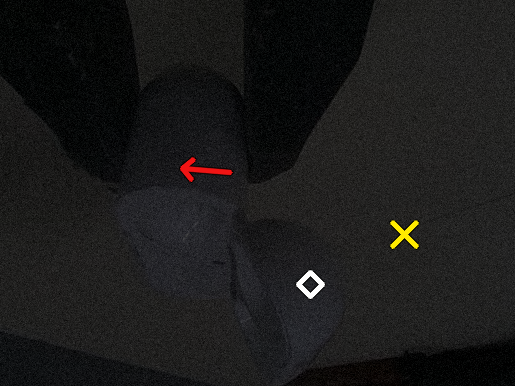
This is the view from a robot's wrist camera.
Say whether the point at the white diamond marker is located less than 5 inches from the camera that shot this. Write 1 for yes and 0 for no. 1
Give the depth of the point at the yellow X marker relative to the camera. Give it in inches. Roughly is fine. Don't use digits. Twelve inches
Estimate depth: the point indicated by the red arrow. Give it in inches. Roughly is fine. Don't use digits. Three inches
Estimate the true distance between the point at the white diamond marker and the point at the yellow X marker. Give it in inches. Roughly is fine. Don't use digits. Ten inches
